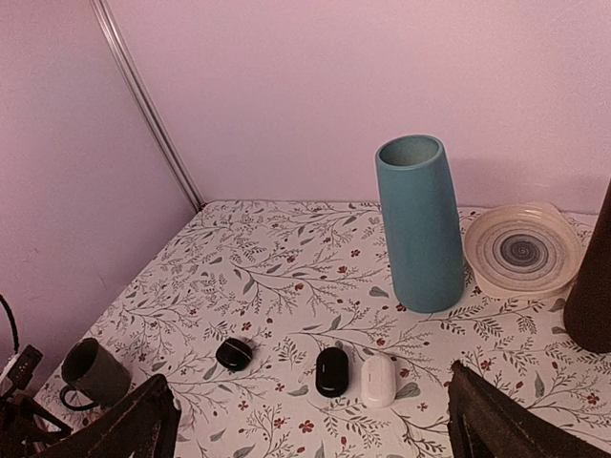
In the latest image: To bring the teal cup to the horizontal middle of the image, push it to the left.
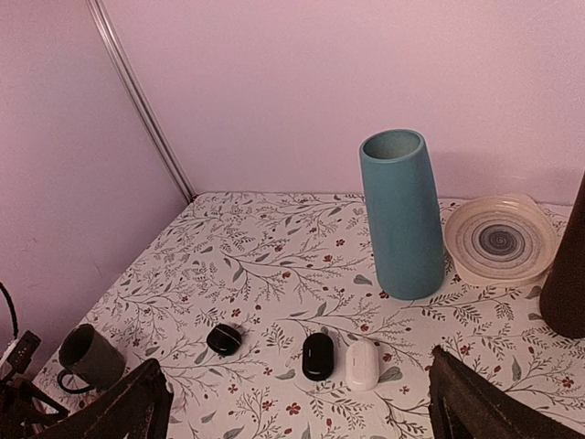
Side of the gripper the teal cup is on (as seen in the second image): right
